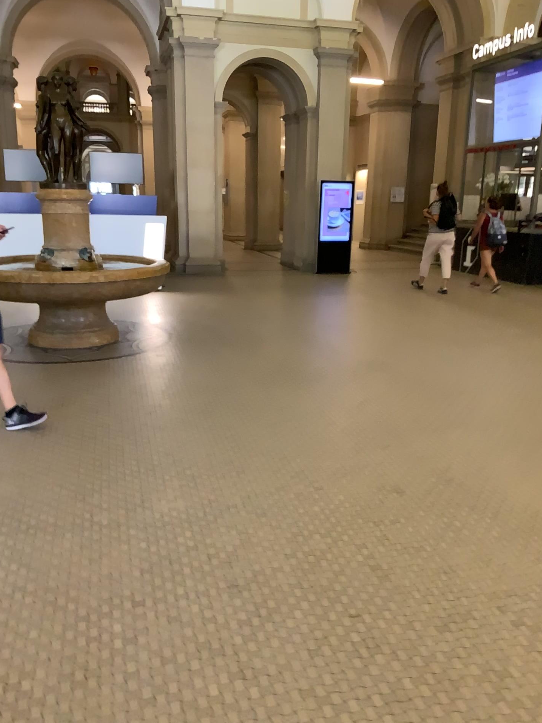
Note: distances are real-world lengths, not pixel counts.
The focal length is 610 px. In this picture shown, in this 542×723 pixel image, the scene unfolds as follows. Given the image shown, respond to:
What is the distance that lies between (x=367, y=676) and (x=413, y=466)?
162cm

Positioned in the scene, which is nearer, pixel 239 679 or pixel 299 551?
pixel 239 679

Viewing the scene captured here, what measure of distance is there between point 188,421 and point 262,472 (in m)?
0.91

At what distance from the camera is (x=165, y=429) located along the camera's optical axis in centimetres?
390

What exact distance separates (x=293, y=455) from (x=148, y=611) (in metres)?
1.51

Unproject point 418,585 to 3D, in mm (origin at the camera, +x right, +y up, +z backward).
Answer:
(571, -867, -2354)

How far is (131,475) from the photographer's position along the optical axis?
326 centimetres

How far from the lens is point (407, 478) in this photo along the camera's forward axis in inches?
128

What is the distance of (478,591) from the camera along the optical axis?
2.33 m

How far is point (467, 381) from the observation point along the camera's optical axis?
16.4ft

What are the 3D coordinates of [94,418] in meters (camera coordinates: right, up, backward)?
(-1.18, -0.38, -4.08)

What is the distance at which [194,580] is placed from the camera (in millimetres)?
2371

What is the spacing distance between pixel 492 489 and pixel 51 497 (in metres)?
2.22

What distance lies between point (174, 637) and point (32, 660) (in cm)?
46

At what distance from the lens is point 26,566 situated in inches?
96.3

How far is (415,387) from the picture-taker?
4814mm

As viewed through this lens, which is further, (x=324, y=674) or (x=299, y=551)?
(x=299, y=551)

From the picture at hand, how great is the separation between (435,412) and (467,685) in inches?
99.1

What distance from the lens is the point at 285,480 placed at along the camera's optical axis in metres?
3.22

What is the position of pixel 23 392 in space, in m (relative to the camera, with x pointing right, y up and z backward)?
(-1.86, -0.24, -4.58)
